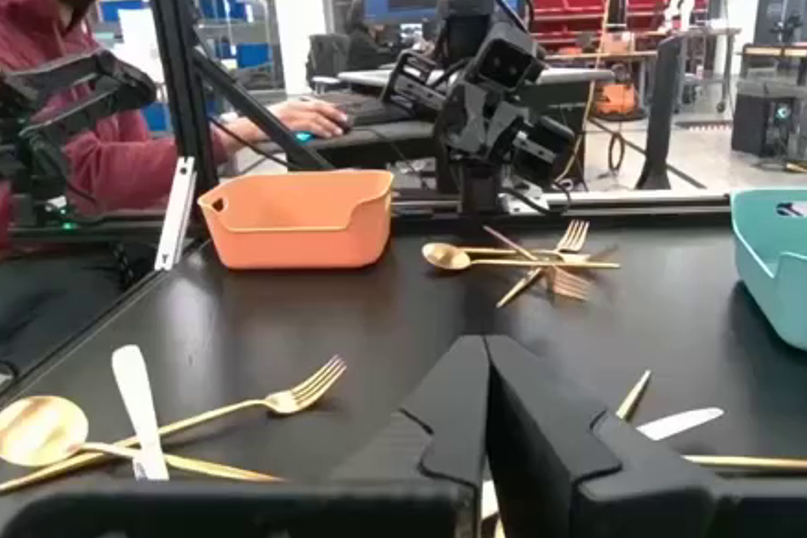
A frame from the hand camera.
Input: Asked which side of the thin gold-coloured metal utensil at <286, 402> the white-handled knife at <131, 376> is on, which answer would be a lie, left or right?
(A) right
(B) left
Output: (A)
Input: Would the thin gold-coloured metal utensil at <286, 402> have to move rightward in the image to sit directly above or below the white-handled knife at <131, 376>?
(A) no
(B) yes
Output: (A)
